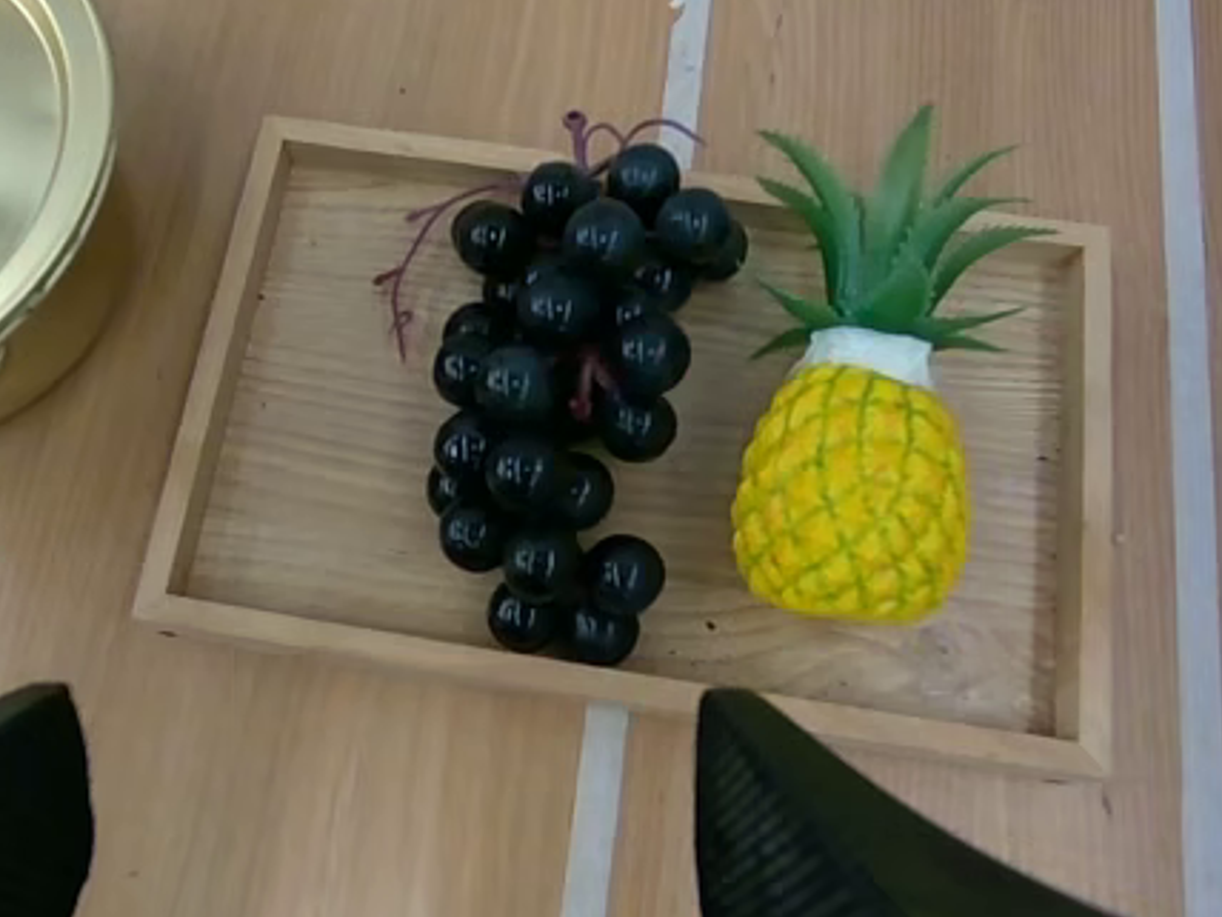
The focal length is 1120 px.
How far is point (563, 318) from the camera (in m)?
0.288
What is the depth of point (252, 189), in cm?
34.2
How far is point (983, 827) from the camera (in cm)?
30.3
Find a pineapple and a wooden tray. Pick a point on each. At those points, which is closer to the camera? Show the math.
Pineapple: at (855, 495), depth ~ 26.5 cm
Wooden tray: at (295, 541), depth ~ 32.5 cm
Depths: 26.5 < 32.5
Answer: pineapple
